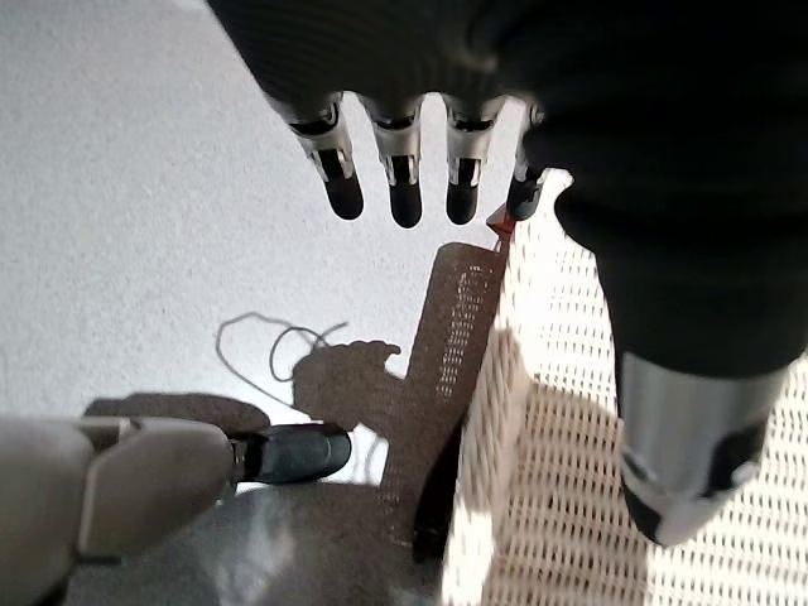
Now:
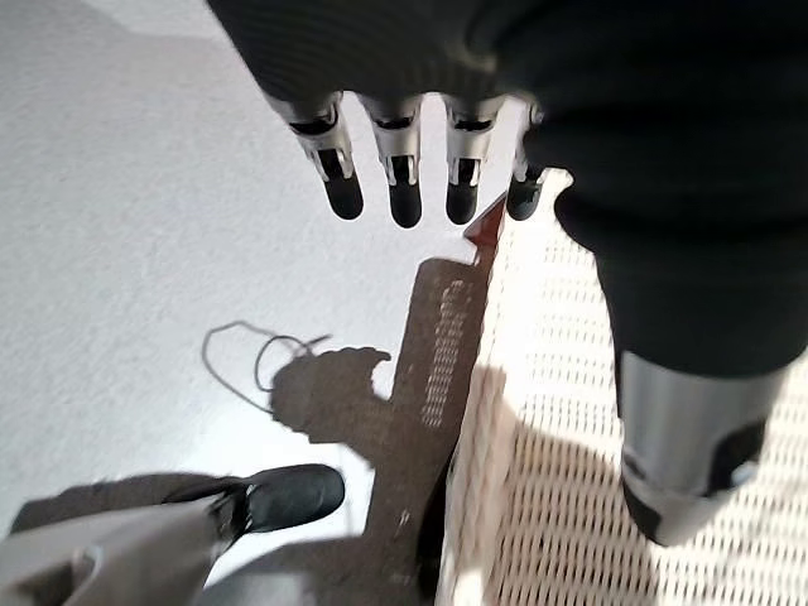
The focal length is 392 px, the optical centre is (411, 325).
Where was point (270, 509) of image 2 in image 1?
[279, 460]
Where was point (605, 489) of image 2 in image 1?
[614, 456]
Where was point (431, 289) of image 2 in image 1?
[449, 273]
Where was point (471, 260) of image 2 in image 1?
[492, 246]
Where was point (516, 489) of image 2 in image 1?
[527, 450]
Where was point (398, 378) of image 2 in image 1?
[413, 355]
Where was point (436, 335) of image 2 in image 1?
[452, 317]
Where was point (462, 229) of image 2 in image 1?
[490, 214]
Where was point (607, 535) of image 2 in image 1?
[616, 500]
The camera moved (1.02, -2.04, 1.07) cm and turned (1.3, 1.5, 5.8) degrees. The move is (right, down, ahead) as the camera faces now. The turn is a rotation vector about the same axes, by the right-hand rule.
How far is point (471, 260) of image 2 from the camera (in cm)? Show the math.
Match in image 1: (492, 246)
Lens distortion: small
Without the rotation = (492, 246) rotated by (-1.3, -1.5, -5.8) degrees = (473, 248)
Shift in y = 248 - 260 = -12 px
Pixels from centre = 248 - 325 = -77 px
Depth = (focal length * move down - pixels from centre * move ahead) / shift = (392 * (-2.04) - (-77) * 1.07) / (-12) = (-799.68 - (-82.39)) / (-12) = -717.29 / (-12) = 59.8 cm
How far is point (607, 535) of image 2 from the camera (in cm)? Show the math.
Match in image 1: (616, 500)
Lens distortion: small
Without the rotation = (616, 500) rotated by (-1.3, -1.5, -5.8) degrees = (622, 487)
Shift in y = 487 - 535 = -48 px
Pixels from centre = 487 - 325 = 162 px
Depth = (focal length * move down - pixels from centre * move ahead) / shift = (392 * (-2.04) - 162 * 1.07) / (-48) = (-799.68 - 173.34) / (-48) = -973.02 / (-48) = 20.3 cm
